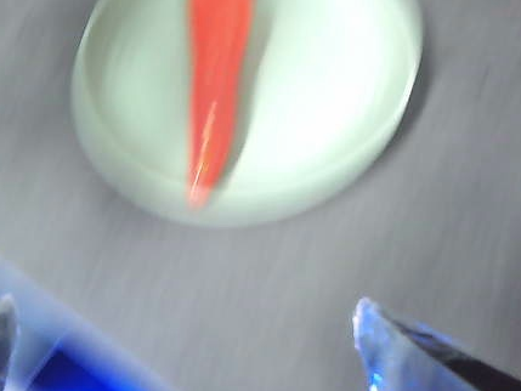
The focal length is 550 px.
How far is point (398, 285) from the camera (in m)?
0.289
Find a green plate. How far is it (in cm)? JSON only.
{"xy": [332, 60], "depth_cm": 33.1}
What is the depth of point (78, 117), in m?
0.359
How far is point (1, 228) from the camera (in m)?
0.347
